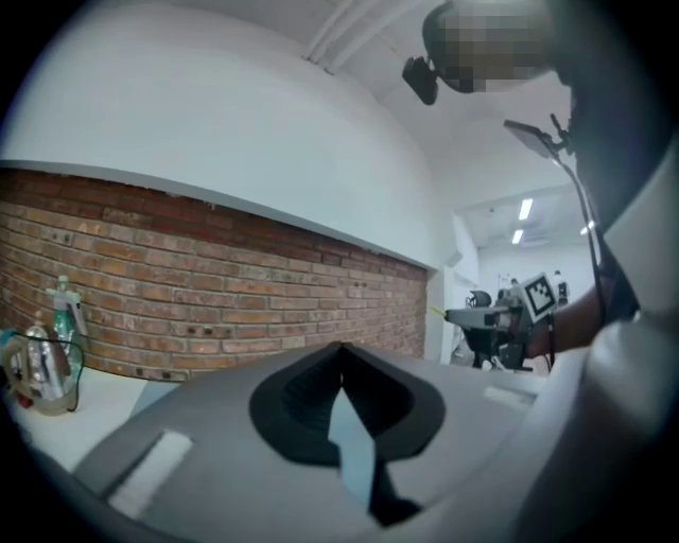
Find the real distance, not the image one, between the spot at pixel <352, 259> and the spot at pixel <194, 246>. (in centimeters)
74
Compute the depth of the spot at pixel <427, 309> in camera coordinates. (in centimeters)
157
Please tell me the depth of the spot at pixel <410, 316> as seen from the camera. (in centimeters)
132
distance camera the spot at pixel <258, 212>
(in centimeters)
54
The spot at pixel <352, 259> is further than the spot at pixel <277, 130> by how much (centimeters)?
39
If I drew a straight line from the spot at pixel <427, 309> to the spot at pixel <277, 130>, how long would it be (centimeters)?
188
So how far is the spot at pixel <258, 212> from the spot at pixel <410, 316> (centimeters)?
137
